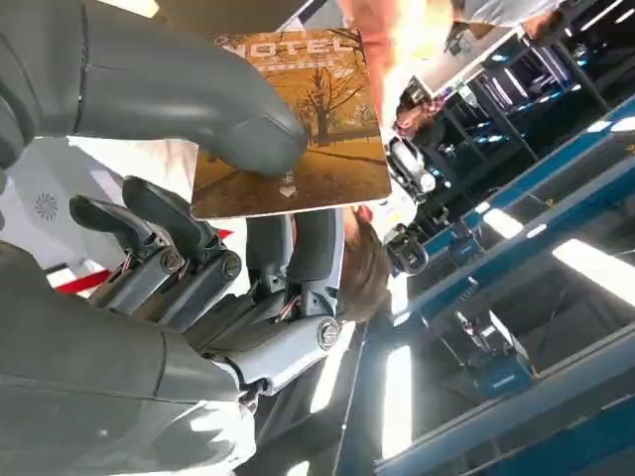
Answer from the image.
(1) Please report the distance between the lens and the surface at column 22, row 186. I need it in m. Number only.
Solution: 1.53
(2) In terms of depth, which comes first from the camera: the surface at column 111, row 245 or the surface at column 434, row 74?
Solution: surface at column 111, row 245
(3) Looking at this photo, what's the depth of the surface at column 483, row 371? I need it in m. Number only.
Solution: 2.34
(4) Tell me how far into the scene the surface at column 98, row 254 sits, measured from the camera. I need it in m. Number only.
Solution: 1.49
(5) Guess how far the surface at column 76, row 237 is from the lens. I need it in m. Number only.
Solution: 1.50
(6) What distance is the surface at column 583, row 437 from the camera at? I need it in m. Number only.
Solution: 2.14
